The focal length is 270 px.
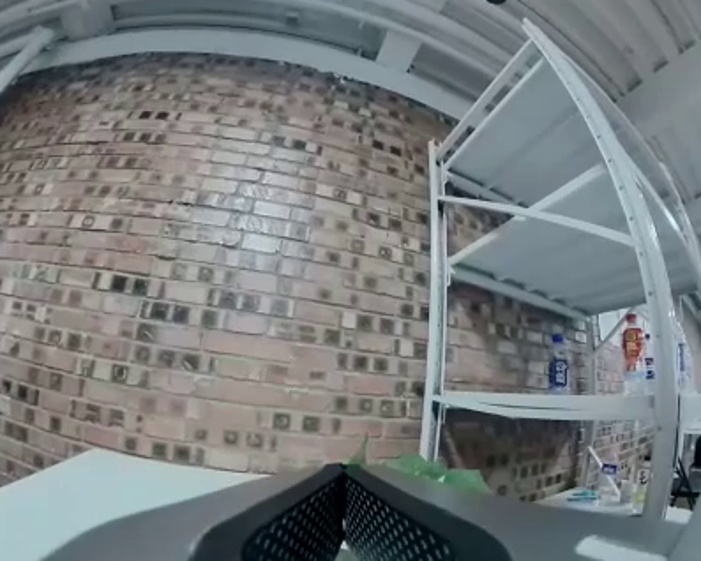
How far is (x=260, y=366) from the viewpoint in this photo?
0.64m

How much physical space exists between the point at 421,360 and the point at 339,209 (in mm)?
548

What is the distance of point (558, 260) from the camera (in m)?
0.72

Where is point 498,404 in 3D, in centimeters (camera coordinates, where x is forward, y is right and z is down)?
(50.5, 33.6, 26.4)

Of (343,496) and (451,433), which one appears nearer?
(343,496)

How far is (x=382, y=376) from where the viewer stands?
72.3 centimetres

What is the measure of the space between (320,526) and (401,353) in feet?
2.38

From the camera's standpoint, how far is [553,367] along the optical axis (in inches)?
28.00

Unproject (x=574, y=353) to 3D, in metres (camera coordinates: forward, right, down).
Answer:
(1.029, 1.081, 0.299)

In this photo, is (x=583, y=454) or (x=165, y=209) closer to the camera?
(x=165, y=209)

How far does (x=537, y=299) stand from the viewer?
0.95 m

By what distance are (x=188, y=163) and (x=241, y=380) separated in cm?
71.5

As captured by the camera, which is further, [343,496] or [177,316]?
[177,316]

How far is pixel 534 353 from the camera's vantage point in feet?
3.08

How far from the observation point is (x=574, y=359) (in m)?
1.02

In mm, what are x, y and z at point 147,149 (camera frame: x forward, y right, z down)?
(770, -679, -484)

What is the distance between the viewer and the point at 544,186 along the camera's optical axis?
3.227 ft

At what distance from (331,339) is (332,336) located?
0.01 meters

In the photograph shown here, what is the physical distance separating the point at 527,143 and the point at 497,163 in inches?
5.39

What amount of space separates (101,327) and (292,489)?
0.81m

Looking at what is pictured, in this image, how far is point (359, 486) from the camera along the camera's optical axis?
3.14 inches

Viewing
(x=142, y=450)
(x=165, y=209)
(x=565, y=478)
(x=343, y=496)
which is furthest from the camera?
(x=565, y=478)

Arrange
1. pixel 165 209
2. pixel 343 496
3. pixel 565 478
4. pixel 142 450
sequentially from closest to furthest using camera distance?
pixel 343 496 → pixel 142 450 → pixel 165 209 → pixel 565 478
